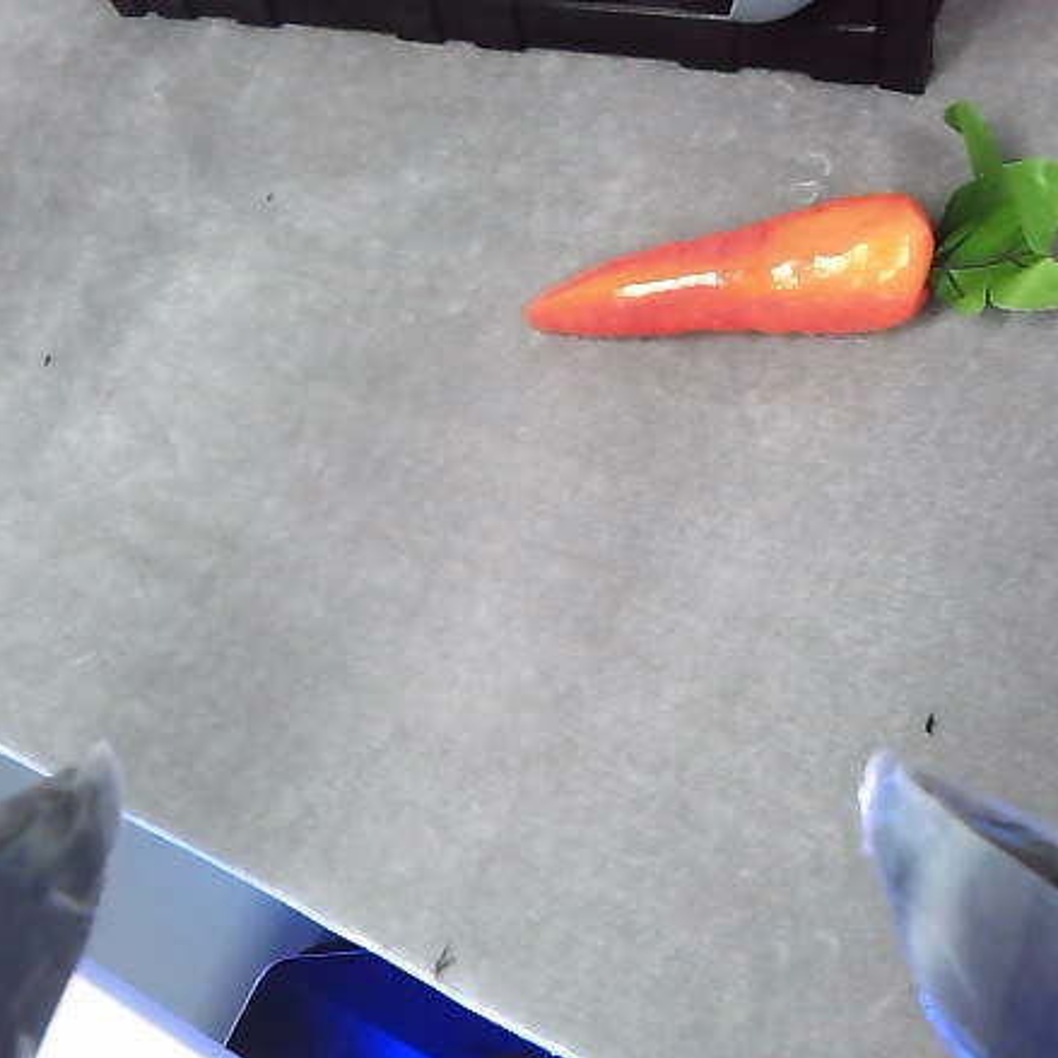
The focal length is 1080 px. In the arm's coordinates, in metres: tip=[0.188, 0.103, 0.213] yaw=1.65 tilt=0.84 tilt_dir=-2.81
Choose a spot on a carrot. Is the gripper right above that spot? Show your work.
Carrot: pixel (837, 266)
Spot straight below the gripper: (689, 960)
Offset right in the image ≈ 0.065 m
Offset up in the image ≈ 0.201 m
Image right, in the arm's axes = (cos(yaw), sin(yaw)) = (cos(1.65), sin(1.65)) = (-0.079, 0.997)
Image up, in the arm's axes = (-sin(yaw), cos(yaw)) = (-0.997, -0.079)
Move = offset right × image right + offset up × image up = 0.065 × (-0.079, 0.997) + 0.201 × (-0.997, -0.079) = (-0.206, 0.049) m
Target = tip + move = (0.188, 0.103) + (-0.206, 0.049) = (-0.018, 0.152) m
Distance to move = √((-0.206)² + 0.049²) = 0.212 m
Lined up (within 0.02 m)? 0.212 ≥ 0.02, so no
